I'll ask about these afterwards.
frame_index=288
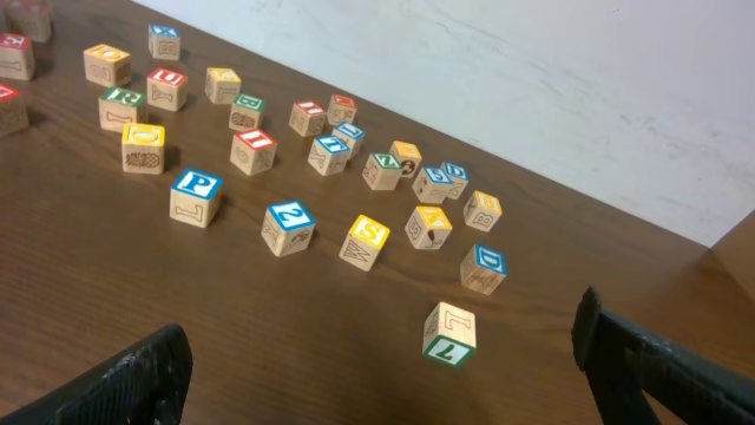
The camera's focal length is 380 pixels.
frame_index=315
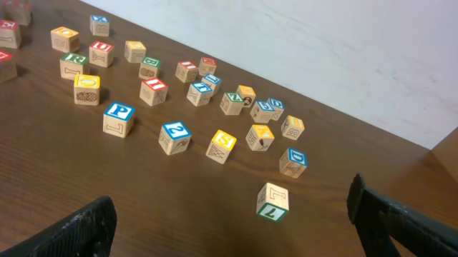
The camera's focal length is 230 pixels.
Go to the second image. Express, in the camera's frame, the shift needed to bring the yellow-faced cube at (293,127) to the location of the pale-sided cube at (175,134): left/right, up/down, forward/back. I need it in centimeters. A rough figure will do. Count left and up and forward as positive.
19, -1, -13

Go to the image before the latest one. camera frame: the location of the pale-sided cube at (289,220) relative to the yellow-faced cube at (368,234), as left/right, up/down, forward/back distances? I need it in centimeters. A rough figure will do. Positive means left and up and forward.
6, 1, -2

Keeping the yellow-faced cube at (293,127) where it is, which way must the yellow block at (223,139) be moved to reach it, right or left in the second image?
right

